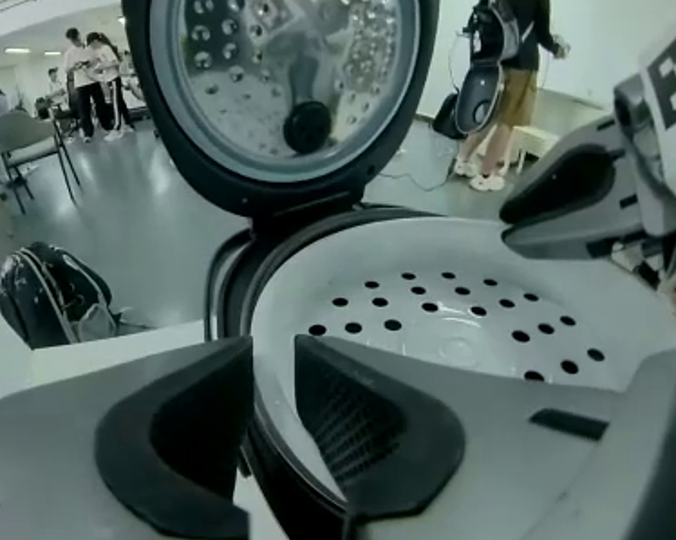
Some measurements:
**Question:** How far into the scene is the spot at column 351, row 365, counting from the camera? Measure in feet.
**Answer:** 0.3

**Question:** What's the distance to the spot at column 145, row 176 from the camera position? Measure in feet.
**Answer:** 6.1

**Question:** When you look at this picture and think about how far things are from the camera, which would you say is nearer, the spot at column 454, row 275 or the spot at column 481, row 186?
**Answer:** spot at column 454, row 275

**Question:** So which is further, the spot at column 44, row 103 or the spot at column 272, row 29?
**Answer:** spot at column 44, row 103

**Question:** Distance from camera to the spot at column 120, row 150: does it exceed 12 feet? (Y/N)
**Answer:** N

